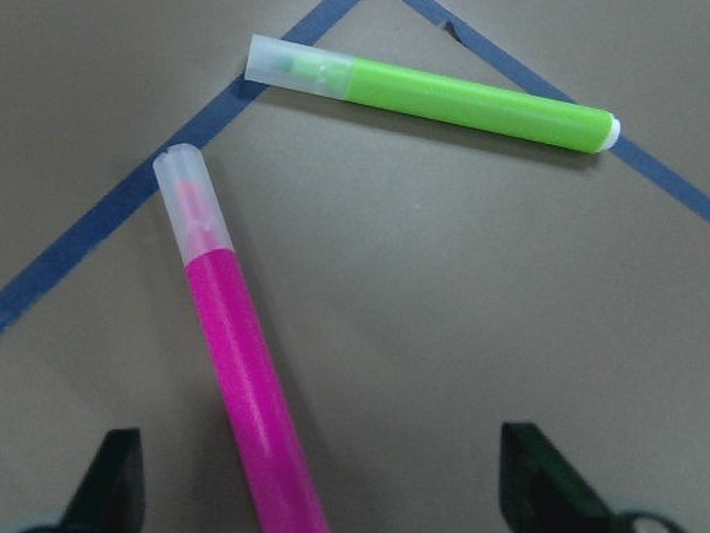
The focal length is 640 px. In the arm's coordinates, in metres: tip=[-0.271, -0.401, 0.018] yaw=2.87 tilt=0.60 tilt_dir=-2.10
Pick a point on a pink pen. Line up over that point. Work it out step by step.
Pink pen: at (247, 398)
Going straight down, the gripper lands at: (309, 452)
Offset right in the picture ≈ -0.016 m
Offset up in the picture ≈ 0.013 m
Picture right, in the arm's axes = (cos(yaw), sin(yaw)) = (cos(2.87), sin(2.87)) = (-0.963, 0.268)
Picture up, in the arm's axes = (-sin(yaw), cos(yaw)) = (-0.268, -0.963)
Move = offset right * picture right + offset up * picture up = -0.016 * (-0.963, 0.268) + 0.013 * (-0.268, -0.963) = (0.012, -0.017) m
New position = tip + move = (-0.271, -0.401) + (0.012, -0.017) = (-0.259, -0.418) m
Length of the move = sqrt(0.012^2 + (-0.017)^2) = 0.021 m
Lined up already (within 0.02 m)? 0.021 >= 0.02, so no
